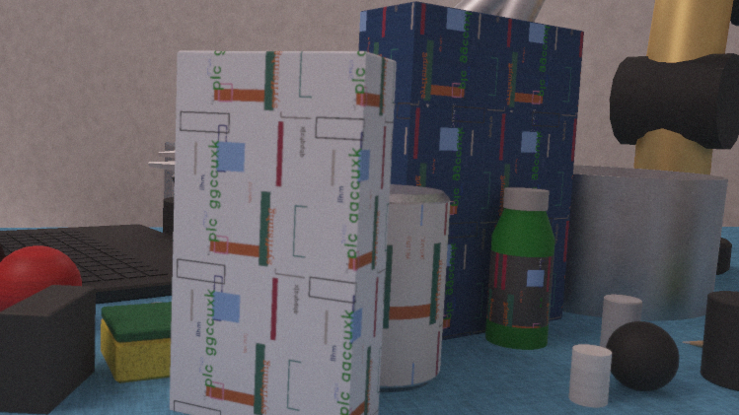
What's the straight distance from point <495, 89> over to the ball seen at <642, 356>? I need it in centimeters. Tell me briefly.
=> ~20.2 cm
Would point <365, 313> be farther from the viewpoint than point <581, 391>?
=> no
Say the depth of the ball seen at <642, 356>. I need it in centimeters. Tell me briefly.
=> Looks like 40.3 cm.
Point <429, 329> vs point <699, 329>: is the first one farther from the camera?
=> no
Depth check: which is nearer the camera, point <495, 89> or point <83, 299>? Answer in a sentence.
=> Point <83, 299> is closer.
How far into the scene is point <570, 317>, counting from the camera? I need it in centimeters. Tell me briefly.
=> About 57.9 cm from the camera.
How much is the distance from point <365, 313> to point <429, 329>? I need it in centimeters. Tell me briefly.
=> ~8.3 cm
